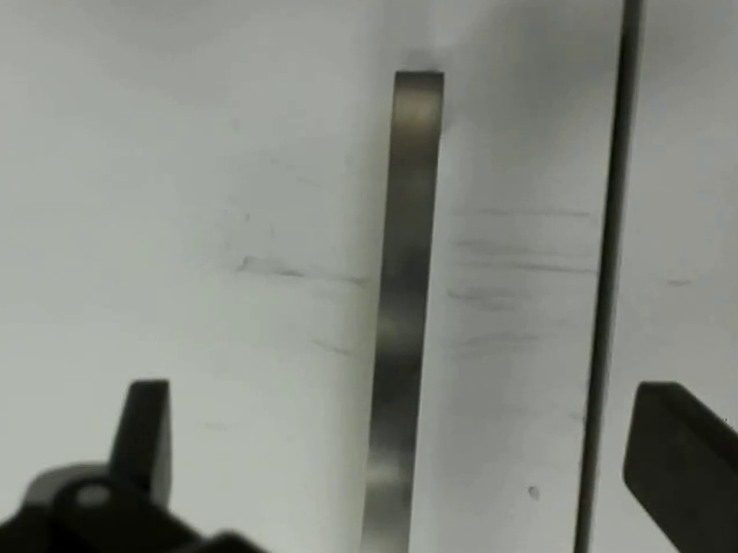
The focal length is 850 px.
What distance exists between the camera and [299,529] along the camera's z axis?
234mm

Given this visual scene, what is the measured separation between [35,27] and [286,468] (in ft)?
0.48

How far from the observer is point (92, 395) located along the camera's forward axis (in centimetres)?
23.7

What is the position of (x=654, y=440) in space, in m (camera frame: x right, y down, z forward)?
(0.049, 0.029, 0.158)

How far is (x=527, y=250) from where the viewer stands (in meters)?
0.23

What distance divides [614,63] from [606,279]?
0.06m

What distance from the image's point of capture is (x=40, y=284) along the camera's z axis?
0.24 meters

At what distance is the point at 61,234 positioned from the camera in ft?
0.78

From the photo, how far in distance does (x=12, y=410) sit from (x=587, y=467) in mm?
163

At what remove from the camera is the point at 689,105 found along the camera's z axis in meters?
0.23

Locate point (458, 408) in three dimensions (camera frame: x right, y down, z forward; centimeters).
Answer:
(2.3, 3.6, 23.4)

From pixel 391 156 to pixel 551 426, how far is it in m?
0.08

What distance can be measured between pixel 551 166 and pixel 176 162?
0.331 feet

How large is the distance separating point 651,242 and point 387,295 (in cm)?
7.2

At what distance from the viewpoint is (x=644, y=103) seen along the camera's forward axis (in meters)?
0.23

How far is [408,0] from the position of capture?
0.769ft

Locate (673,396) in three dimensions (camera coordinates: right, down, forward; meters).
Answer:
(0.052, 0.021, 0.156)

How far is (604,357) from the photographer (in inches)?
9.30
